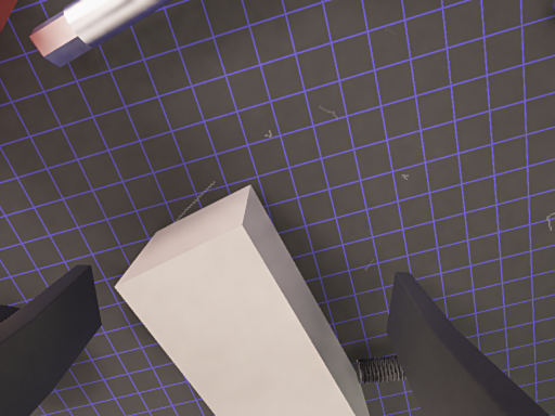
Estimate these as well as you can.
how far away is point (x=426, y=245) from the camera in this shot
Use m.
0.111 metres
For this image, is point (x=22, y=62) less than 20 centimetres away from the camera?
yes
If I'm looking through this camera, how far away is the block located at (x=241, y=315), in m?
0.083 metres
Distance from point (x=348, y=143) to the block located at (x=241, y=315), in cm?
5.6 centimetres
